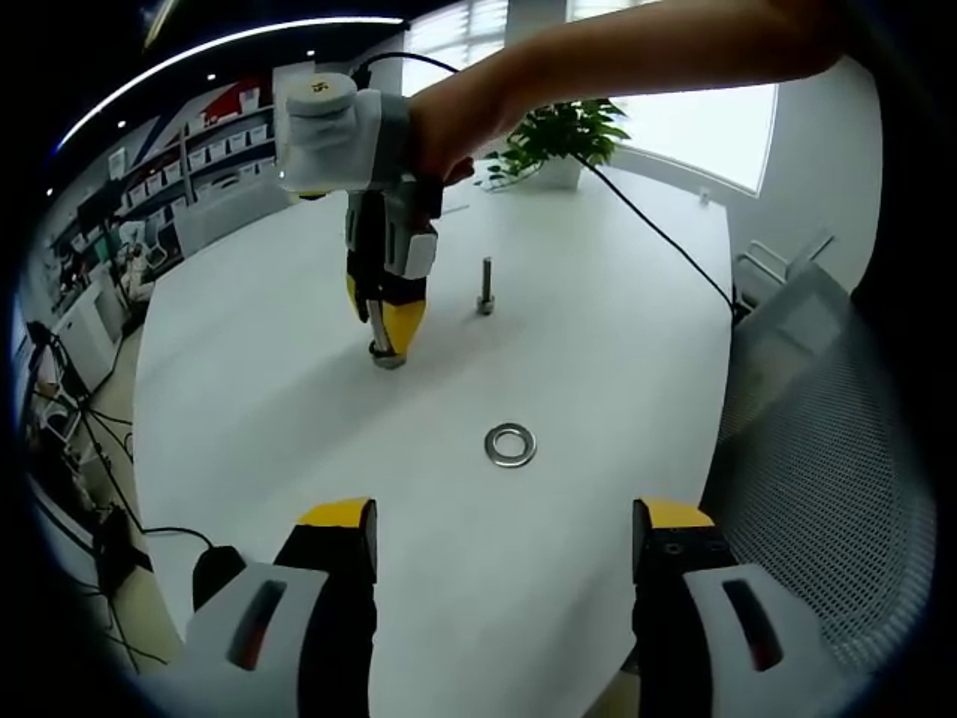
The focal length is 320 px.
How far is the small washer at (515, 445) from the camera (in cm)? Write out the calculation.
Physical size ≈ 3.6 cm
Edges: (485, 445), (536, 445)
Size in pixels = 536 - 485 = 51 px
Depth = focal length * physical size / size in pixels = 320 * 3.6 / 51 = 22.6 cm
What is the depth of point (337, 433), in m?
0.216
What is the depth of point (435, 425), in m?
0.229
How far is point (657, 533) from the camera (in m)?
0.081
